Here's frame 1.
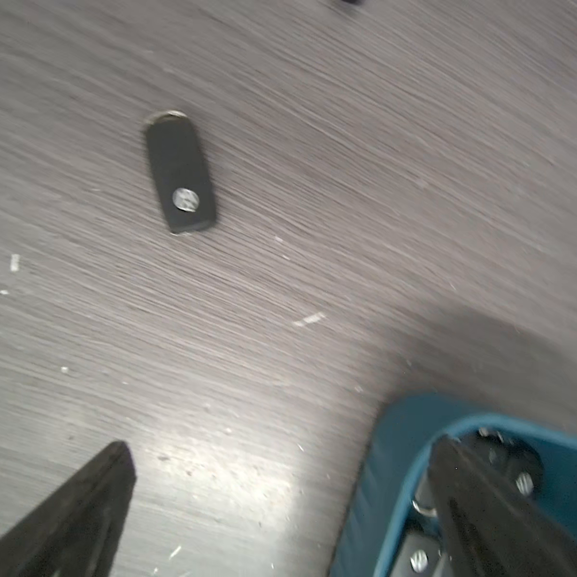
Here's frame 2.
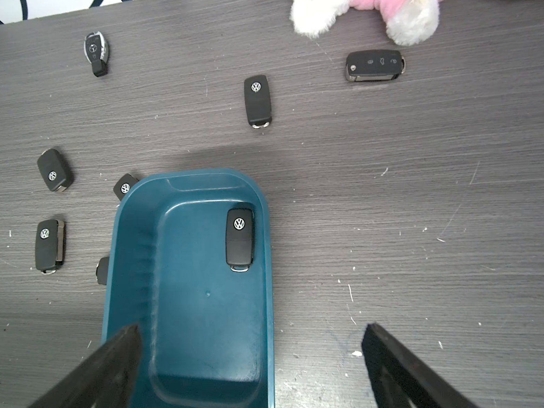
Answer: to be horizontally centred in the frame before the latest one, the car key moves right.
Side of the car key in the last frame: right.
